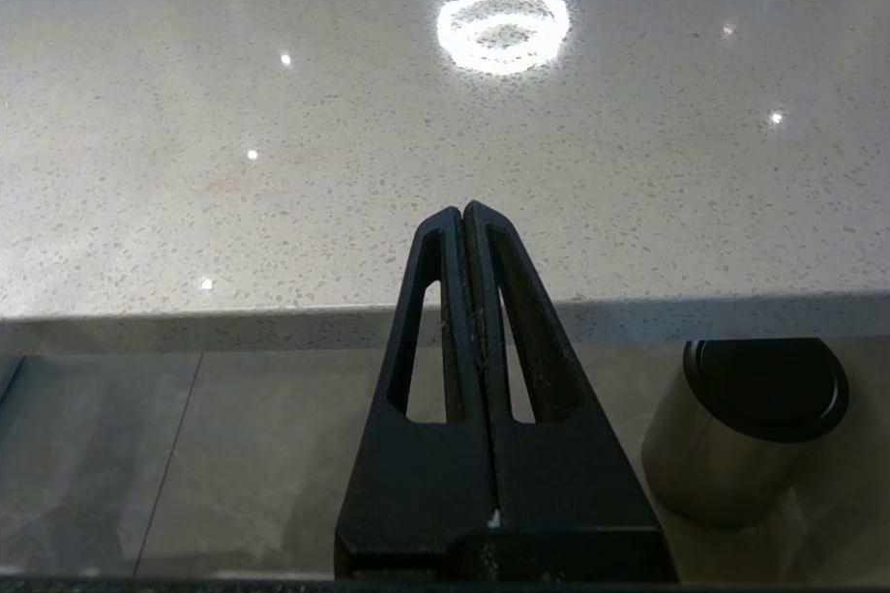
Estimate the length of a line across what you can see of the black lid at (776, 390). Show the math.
True span ~ 19.6 cm
Opposite edges: (692, 390), (847, 390)
Apparent span = 847 - 692 = 155 px
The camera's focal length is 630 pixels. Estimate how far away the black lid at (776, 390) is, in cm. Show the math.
Depth = focal length * true span / apparent span = 630 * 19.6 / 155 = 79.7 cm
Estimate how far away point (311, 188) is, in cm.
37.3
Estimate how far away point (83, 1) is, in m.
0.596
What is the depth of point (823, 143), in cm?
35.0
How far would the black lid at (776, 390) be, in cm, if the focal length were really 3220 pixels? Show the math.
Depth = focal length * true span / apparent span = 3220 * 19.6 / 155 = 407.2 cm
